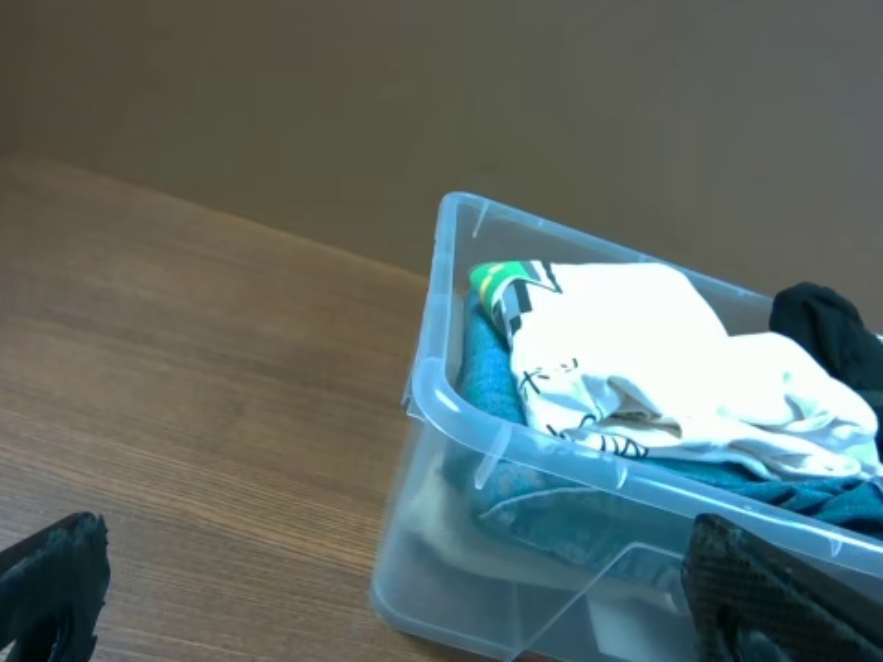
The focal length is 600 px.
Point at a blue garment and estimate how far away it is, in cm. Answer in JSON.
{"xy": [539, 508], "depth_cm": 21.7}
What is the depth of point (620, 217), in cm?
58.4
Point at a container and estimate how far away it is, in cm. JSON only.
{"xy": [470, 591], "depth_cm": 25.3}
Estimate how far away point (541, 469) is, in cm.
19.8
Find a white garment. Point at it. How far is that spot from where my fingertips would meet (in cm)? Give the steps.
Where the fingertips would meet: pixel (395, 543), depth ≈ 9.5 cm
White garment: pixel (642, 385), depth ≈ 23.9 cm
Forward = object depth - fingertip depth = 23.9 - 9.5 = 14.4 cm
Right of the fingertips ≈ 9.8 cm
Down from the fingertips ≈ -1.3 cm
Straight-line distance = √(forward² + right² + down²) = √(14.4² + 9.8² + (-1.3)²) = 17.5 cm
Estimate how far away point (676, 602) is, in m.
0.243
